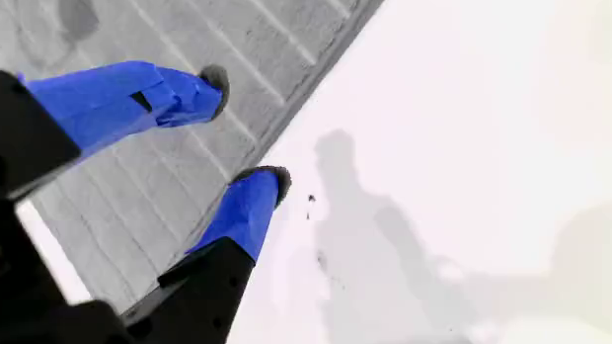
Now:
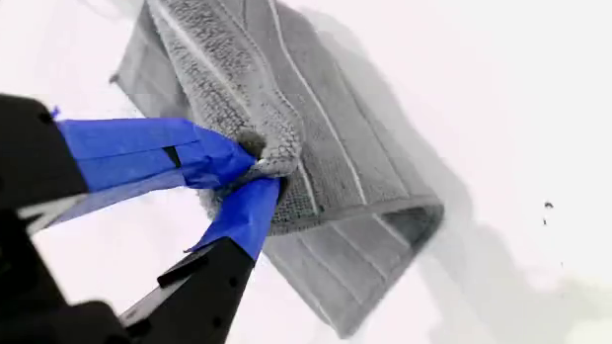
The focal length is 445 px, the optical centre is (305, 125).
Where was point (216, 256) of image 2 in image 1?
on the gripper
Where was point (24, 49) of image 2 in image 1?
out of view
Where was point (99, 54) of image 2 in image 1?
out of view
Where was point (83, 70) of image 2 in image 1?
out of view
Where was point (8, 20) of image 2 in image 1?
out of view
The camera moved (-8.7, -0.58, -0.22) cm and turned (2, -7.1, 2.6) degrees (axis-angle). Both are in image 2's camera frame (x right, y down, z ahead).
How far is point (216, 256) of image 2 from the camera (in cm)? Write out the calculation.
Same point in image 1: it moves with the camera, so can't triangulate
Depth ≈ 9.8 cm
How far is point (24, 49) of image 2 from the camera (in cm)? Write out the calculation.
Same point in image 1: out of view, so can't triangulate
Depth ≈ 57.9 cm
